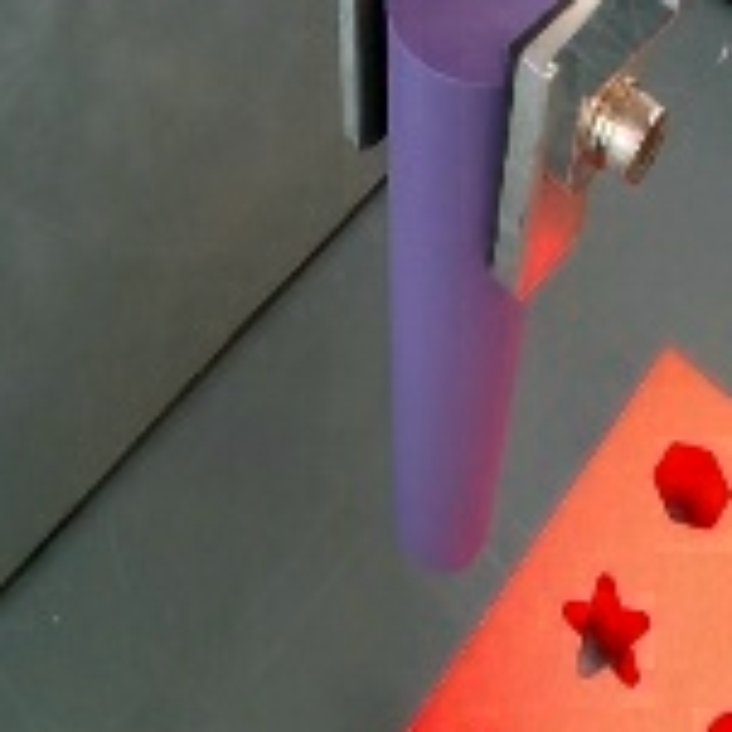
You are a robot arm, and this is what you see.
(1) The long purple cylinder at pixel (448,332) is it farther from camera than the surface at (215,462)? Answer in JSON.
Solution: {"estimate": false}
(2) I want to know how far the surface at (46,671) is from the camera. Answer in centimeters. Answer in JSON.
Solution: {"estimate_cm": 38.3}
(3) Q: distance between the surface at (31,172) and the surface at (438,332) in centimeters? Answer in JSON.
Solution: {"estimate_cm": 29.9}
(4) Who is nearer to the camera, the surface at (458,50) or the surface at (31,172)? Answer in JSON.
Solution: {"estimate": "surface at (458,50)"}
(5) How far away from the viewer does the surface at (438,332) sit in centimeters? Answer in JSON.
Solution: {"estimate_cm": 16.5}
(6) The surface at (477,60) and the surface at (574,278): which of them is farther from the lens? Answer in JSON.
Solution: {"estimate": "surface at (574,278)"}
